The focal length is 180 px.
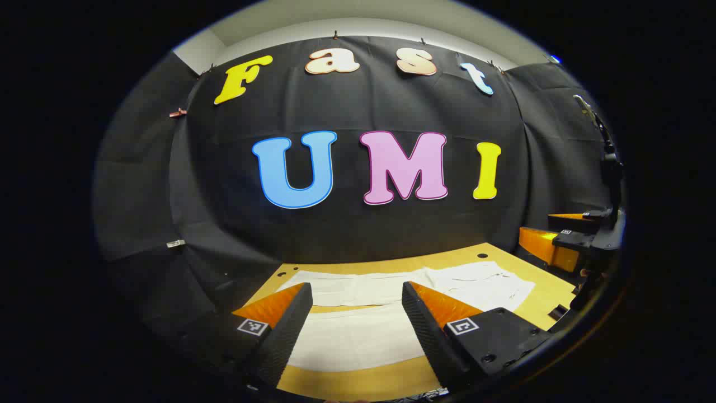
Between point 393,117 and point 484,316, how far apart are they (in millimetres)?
729

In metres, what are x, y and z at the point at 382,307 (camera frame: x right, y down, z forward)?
(0.082, 0.372, 0.483)

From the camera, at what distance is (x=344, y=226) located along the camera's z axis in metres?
0.726

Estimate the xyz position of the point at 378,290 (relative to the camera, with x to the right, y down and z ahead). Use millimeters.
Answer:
(79, 354, 586)

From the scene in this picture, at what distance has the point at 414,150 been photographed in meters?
0.631

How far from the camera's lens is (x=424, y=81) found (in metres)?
0.601

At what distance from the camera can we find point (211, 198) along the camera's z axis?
0.655 m

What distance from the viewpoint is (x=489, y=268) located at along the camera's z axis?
55.1 centimetres

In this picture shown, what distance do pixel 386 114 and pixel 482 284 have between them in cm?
81.5

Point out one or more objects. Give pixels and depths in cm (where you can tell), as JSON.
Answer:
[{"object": "white trousers", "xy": [358, 336], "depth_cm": 36.0}, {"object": "wooden table", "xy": [551, 300]}]

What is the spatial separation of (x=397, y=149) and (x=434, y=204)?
0.973 feet

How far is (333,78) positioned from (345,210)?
0.684 m

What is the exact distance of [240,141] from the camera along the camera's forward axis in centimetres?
61.1

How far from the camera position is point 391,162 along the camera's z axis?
64.1 cm

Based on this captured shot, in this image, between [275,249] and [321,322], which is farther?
[275,249]

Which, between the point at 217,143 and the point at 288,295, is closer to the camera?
the point at 288,295

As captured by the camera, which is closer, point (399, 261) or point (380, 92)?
point (380, 92)

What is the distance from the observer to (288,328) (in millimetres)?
78
